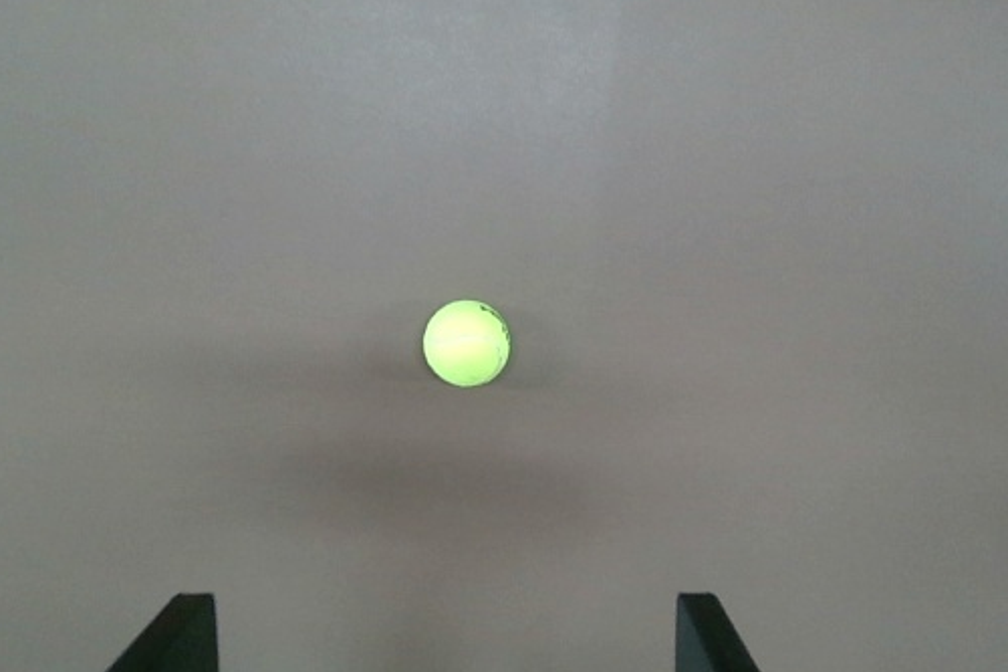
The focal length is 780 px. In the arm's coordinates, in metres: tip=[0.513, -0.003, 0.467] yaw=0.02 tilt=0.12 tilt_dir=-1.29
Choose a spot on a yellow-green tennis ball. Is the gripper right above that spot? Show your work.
Yellow-green tennis ball: pixel (466, 336)
Where the gripper would land: (467, 271)
Offset right in the picture ≈ -0.001 m
Offset up in the picture ≈ -0.040 m
Picture right, in the arm's axes = (cos(yaw), sin(yaw)) = (cos(0.02), sin(0.02)) = (1.000, 0.020)
Picture up, in the arm's axes = (-sin(yaw), cos(yaw)) = (-0.020, 1.000)
Move = offset right · picture right + offset up · picture up = -0.001 · (1.000, 0.020) + (-0.040) · (-0.020, 1.000) = (0.000, -0.040) m
New position = tip + move = (0.513, -0.003) + (0.000, -0.040) = (0.513, -0.043) m
Distance to move = √(0.000² + (-0.040)²) = 0.040 m
Lined up (within 0.02 m)? 0.040 ≥ 0.02, so no
